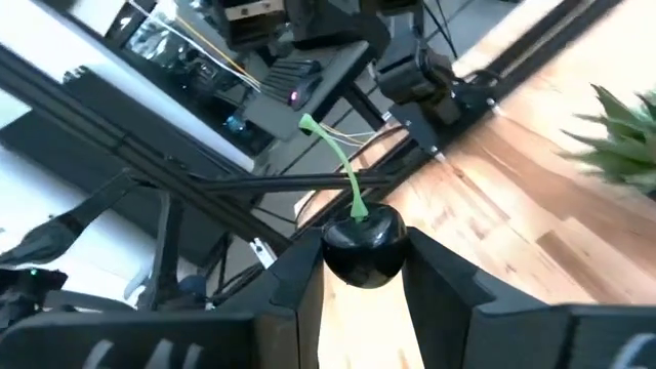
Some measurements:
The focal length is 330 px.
1. Give me the width of the dark cherry, please. (Unit: centimetres) Leave out the unit.
2.6
2. Distance from camera: which is greater, the dark cherry or the succulent?
succulent
3. Calculate the distance from the succulent at pixel (625, 144) to the dark cherry at pixel (363, 244). (Unit: centimetres) Leave out the unit.
26.7
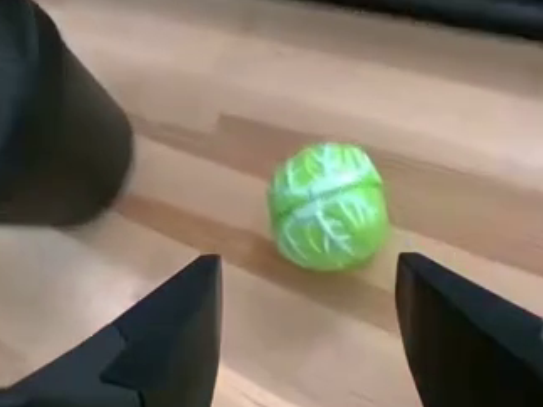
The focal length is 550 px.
4. Give me the width of the lime-green ball, please. (Unit: centimetres) Leave out the unit.
4.7
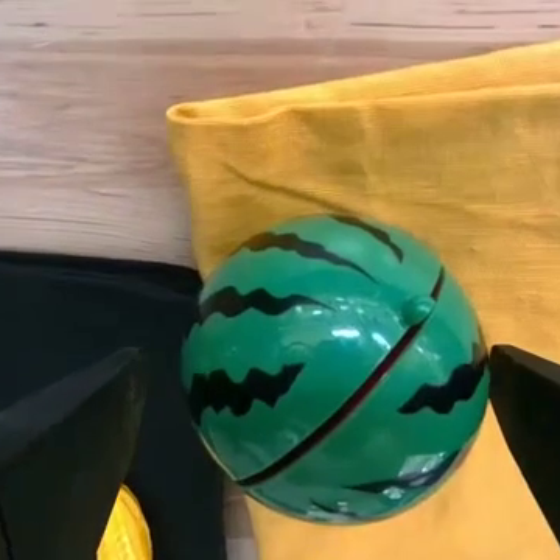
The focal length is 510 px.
5. Give me the width of the toy watermelon, please. (Unit: centimetres) Leave out the unit.
5.4
